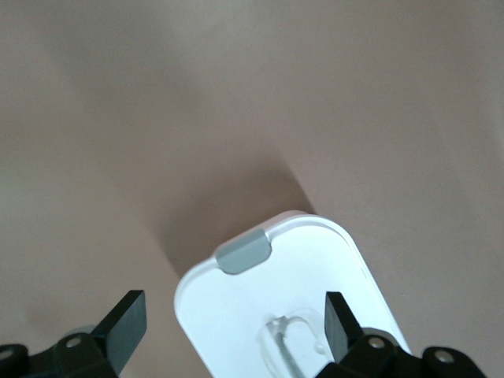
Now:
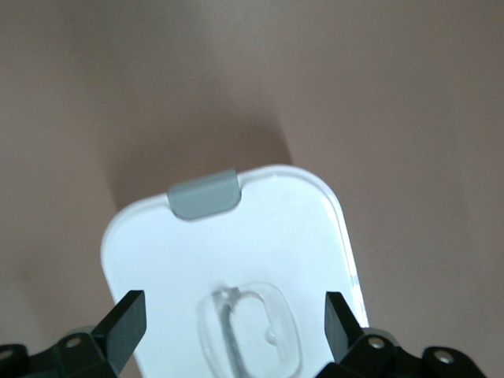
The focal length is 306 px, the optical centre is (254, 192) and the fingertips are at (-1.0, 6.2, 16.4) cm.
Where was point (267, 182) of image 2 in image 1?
[289, 232]
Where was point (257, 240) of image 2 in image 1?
[292, 277]
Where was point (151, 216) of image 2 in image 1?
[207, 277]
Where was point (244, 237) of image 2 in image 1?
[281, 277]
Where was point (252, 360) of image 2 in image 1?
[308, 369]
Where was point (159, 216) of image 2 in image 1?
[213, 276]
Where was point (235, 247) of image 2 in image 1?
[275, 286]
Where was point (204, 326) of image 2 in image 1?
[265, 350]
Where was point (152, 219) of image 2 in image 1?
[208, 278]
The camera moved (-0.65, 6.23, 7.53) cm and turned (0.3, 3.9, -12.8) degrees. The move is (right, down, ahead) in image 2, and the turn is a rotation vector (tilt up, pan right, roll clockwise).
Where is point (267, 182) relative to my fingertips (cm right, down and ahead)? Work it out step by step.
Match in image 1: (289, 232)
Lens distortion: small
Without the rotation = (289, 232) rotated by (-0.3, -3.9, 12.8) degrees = (258, 238)
Disparity in y = 238 - 182 = 56 px
Pixels from centre = 238 - 192 = 46 px
Depth = (focal length * move down - pixels from centre * move ahead) / disparity = (306 * 6.23 - 46 * 7.53) / 56 = (1906.38 - 346.38) / 56 = 1560 / 56 = 27.9 cm
Right of the camera = (x - centre x) * depth / focal length = (267 - 254) * 27.9 / 306 = 1.2 cm
Down from the camera = (y - centre y) * depth / focal length = (182 - 192) * 27.9 / 306 = -0.9 cm
From the fingertips = (right, down, depth) - fingertips = (1.2, -0.9, 27.9) - (-1.0, 6.2, 16.4) = (2.2, -7.1, 11.5) cm
Between the fingers? no
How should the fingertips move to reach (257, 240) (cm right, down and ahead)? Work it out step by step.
Match in image 1: (292, 277)
Lens distortion: small
Without the rotation = (292, 277) rotated by (-0.3, -3.9, 12.8) degrees = (251, 282)
Disparity in y = 282 - 240 = 42 px
Pixels from centre = 282 - 192 = 90 px
Depth = (focal length * move down - pixels from centre * move ahead) / disparity = (306 * 6.23 - 90 * 7.53) / 42 = (1906.38 - 677.7) / 42 = 1228.68 / 42 = 29.3 cm
Right of the camera = (x - centre x) * depth / focal length = (257 - 254) * 29.3 / 306 = 0.3 cm
Down from the camera = (y - centre y) * depth / focal length = (240 - 192) * 29.3 / 306 = 4.6 cm
From the fingertips = (right, down, depth) - fingertips = (0.3, 4.6, 29.3) - (-1.0, 6.2, 16.4) = (1.3, -1.6, 12.9) cm
Between the fingers? no
